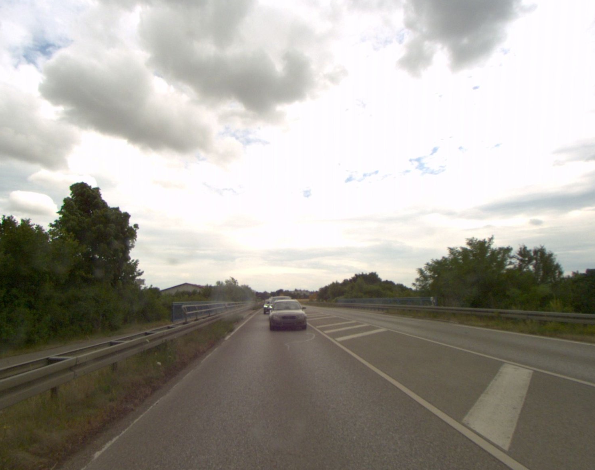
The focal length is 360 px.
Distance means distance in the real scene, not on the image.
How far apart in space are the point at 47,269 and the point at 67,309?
1.89 metres

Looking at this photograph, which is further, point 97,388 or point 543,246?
point 543,246

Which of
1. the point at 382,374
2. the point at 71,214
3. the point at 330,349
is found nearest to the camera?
the point at 382,374

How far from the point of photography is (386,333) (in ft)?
49.7

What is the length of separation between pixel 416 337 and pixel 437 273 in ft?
46.0

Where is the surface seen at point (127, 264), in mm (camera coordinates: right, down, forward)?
(-9951, 1747, 20459)

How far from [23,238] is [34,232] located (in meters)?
3.43

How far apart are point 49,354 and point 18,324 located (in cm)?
197

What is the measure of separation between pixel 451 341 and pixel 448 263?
15.4m

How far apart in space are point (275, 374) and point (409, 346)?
562 cm

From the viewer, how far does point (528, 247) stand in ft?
83.9

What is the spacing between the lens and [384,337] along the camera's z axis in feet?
45.2

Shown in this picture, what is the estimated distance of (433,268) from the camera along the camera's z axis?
86.7ft

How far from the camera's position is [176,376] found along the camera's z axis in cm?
684

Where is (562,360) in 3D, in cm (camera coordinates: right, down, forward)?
(616, 299, 871)

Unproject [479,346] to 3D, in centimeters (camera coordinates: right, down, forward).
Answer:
(543, 341, 1108)

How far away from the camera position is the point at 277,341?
1305 cm

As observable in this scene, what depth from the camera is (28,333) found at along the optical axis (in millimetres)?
11752

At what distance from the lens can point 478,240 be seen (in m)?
24.0

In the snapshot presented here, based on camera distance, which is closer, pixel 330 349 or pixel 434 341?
pixel 330 349

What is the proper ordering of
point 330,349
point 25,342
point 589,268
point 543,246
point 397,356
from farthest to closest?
point 589,268 > point 543,246 > point 25,342 > point 330,349 > point 397,356

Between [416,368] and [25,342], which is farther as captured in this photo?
[25,342]

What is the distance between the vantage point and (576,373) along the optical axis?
7251mm
